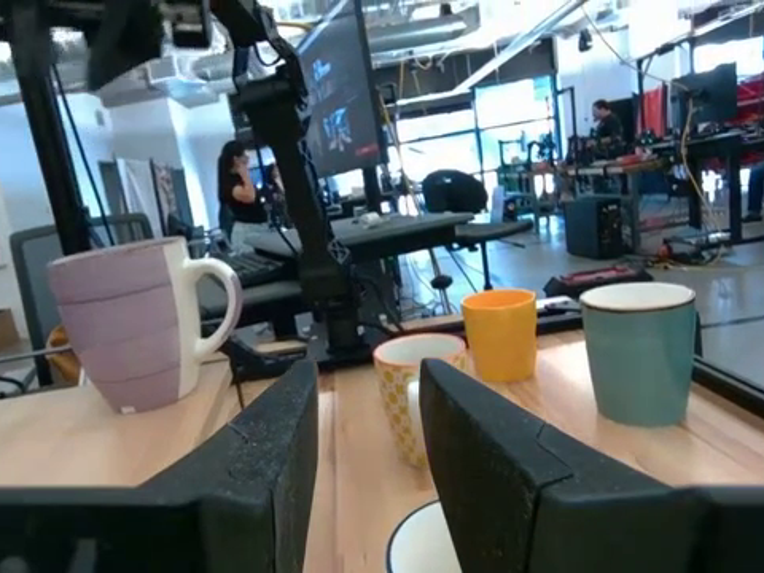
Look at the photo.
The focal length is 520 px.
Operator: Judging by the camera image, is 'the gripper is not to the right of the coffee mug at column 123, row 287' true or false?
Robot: false
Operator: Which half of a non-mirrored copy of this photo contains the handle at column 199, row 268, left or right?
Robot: left
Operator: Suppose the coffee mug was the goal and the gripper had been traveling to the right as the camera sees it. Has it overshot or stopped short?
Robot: overshot
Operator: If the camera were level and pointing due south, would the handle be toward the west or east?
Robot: east
